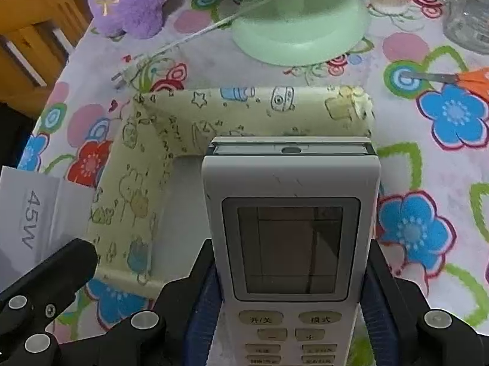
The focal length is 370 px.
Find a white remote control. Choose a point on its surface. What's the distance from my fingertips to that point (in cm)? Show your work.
Where the fingertips would meet: pixel (293, 258), depth ~ 12.9 cm
White remote control: pixel (291, 205), depth ~ 9.0 cm
Ahead = object depth - fingertip depth = 9.0 - 12.9 = -3.9 cm
Right of the fingertips ~ -0.1 cm
Down from the fingertips ~ -2.5 cm
Straight-line distance = sqrt(ahead**2 + right**2 + down**2) = sqrt((-3.9)**2 + (-0.1)**2 + (-2.5)**2) = 4.6 cm
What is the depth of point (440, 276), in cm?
28.1
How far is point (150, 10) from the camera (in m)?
0.450
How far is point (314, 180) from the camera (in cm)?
8.8
